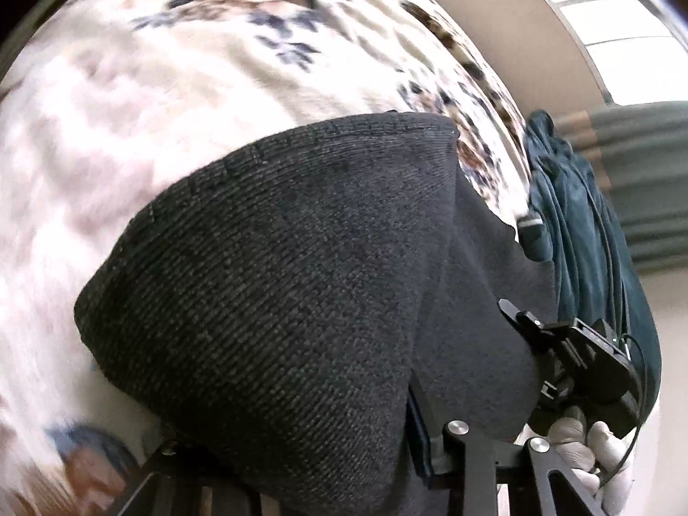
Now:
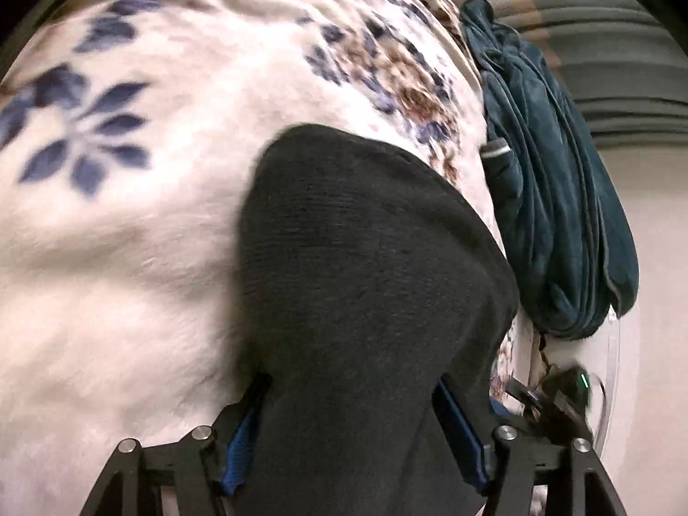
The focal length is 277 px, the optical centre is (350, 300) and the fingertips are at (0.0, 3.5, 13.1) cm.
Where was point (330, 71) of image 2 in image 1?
[410, 104]
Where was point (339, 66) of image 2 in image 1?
[416, 106]
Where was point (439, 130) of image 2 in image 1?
[480, 179]
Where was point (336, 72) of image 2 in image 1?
[415, 106]
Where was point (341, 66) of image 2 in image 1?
[417, 107]
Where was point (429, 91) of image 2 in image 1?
[478, 152]
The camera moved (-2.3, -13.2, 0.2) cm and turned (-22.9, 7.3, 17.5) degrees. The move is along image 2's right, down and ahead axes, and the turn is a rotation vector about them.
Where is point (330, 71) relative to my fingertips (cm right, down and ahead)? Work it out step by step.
Match in image 1: (410, 104)
Lens distortion: too large to triangulate
Depth ≈ 12.2 cm
Right of the camera ≈ -1.2 cm
Down from the camera ≈ -13.6 cm
From the fingertips = (right, down, depth) − fingertips = (-1.2, -13.6, 12.2) − (0.0, 3.5, 13.1) = (-1.2, -17.1, -0.9) cm
Between the fingers? no
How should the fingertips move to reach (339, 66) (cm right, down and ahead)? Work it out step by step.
Match in image 1: (416, 106)
Lens distortion: too large to triangulate
Depth ≈ 12.7 cm
Right of the camera ≈ -0.7 cm
Down from the camera ≈ -14.7 cm
From the fingertips = (right, down, depth) − fingertips = (-0.7, -14.7, 12.7) − (0.0, 3.5, 13.1) = (-0.7, -18.2, -0.4) cm
Between the fingers? no
